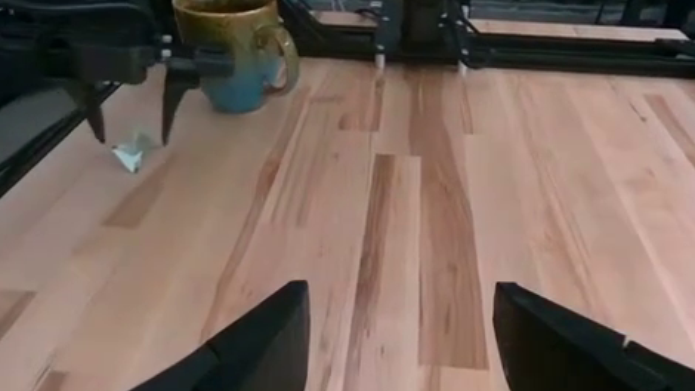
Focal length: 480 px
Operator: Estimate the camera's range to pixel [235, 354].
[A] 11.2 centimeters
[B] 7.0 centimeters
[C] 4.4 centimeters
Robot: [B] 7.0 centimeters
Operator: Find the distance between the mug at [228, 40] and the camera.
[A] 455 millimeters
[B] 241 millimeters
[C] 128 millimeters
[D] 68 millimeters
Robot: [A] 455 millimeters
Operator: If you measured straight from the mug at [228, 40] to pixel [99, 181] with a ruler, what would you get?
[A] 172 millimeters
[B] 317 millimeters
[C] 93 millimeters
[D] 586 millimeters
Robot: [A] 172 millimeters
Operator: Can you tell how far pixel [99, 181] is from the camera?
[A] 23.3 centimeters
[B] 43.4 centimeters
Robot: [B] 43.4 centimeters
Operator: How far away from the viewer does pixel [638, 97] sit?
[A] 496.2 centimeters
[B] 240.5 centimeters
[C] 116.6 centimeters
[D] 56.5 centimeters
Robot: [D] 56.5 centimeters
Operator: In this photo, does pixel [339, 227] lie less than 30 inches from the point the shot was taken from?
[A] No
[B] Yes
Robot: [B] Yes
